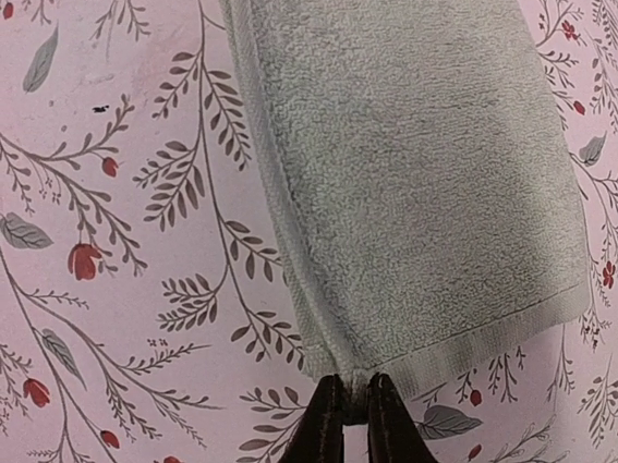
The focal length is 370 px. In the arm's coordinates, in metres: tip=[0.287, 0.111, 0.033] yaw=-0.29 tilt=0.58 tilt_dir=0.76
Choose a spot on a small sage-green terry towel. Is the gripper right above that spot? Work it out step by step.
Small sage-green terry towel: at (415, 166)
Spot straight below the gripper: (334, 361)
Error right in the picture ≈ 0.030 m
Error up in the picture ≈ 0.064 m
Picture right, in the arm's axes = (cos(yaw), sin(yaw)) = (cos(-0.29), sin(-0.29)) = (0.958, -0.286)
Picture up, in the arm's axes = (-sin(yaw), cos(yaw)) = (0.286, 0.958)
Move = error right × picture right + error up × picture up = 0.030 × (0.958, -0.286) + 0.064 × (0.286, 0.958) = (0.047, 0.053) m
Target = tip + move = (0.287, 0.111) + (0.047, 0.053) = (0.334, 0.164) m
Distance to move = √(0.047² + 0.053²) = 0.071 m
Lined up (within 0.02 m)? 0.071 ≥ 0.02, so no
